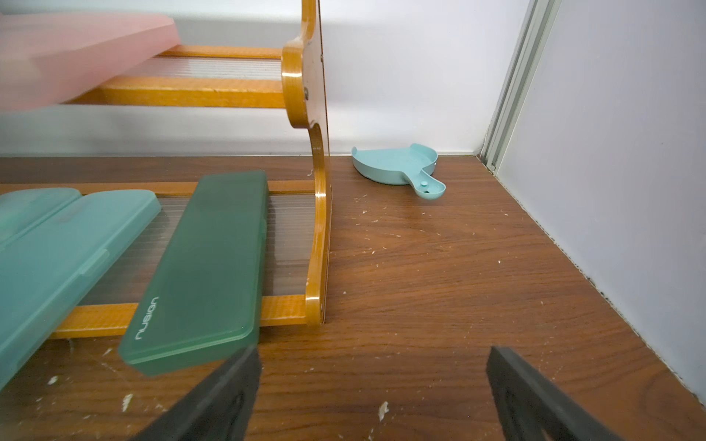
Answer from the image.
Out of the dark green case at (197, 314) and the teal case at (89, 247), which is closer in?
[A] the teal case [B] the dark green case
[B] the dark green case
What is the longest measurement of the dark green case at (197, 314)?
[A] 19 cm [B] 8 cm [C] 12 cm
[A] 19 cm
